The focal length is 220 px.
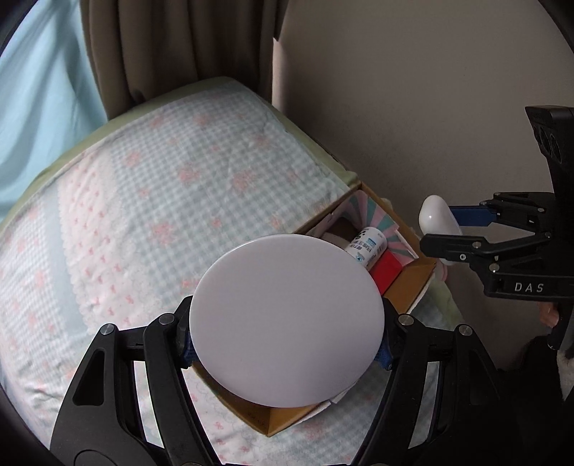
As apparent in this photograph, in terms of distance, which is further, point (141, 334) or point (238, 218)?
point (238, 218)

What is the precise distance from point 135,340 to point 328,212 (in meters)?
0.246

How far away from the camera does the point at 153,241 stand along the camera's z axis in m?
0.320

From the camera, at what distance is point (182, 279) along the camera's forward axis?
0.303 meters

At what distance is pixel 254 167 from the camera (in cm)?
41.0

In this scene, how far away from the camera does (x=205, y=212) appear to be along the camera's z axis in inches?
14.04

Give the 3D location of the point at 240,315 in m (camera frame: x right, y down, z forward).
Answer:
(-0.016, 0.032, 0.068)

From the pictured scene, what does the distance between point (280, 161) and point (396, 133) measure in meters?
0.294

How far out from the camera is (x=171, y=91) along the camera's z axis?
1.720 ft

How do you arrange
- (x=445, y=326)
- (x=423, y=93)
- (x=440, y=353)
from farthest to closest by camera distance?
(x=423, y=93)
(x=445, y=326)
(x=440, y=353)

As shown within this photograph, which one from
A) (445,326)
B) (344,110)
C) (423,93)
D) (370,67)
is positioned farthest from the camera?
(344,110)

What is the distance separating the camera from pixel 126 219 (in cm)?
32.7

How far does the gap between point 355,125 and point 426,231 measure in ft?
1.598

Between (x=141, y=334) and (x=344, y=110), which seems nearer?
(x=141, y=334)

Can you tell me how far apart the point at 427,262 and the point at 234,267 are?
300 millimetres

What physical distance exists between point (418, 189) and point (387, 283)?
12.38 inches

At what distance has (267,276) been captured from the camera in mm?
75

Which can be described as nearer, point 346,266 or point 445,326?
point 346,266

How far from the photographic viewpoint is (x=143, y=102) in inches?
19.64

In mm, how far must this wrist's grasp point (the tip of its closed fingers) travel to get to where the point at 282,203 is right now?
259

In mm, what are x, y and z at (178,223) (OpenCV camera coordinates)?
(-183, 6, 340)

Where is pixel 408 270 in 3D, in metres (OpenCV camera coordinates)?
(0.188, 0.078, 0.300)

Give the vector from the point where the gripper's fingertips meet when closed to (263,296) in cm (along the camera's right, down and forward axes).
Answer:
(-0.8, -0.9, -6.0)

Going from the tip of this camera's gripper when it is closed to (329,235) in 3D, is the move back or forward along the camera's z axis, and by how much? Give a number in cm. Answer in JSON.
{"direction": "forward", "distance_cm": 21.2}

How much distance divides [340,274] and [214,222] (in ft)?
1.012

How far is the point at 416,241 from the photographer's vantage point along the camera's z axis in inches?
10.77

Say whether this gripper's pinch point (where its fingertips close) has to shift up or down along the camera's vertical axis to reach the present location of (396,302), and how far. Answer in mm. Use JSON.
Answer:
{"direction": "down", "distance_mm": 77}
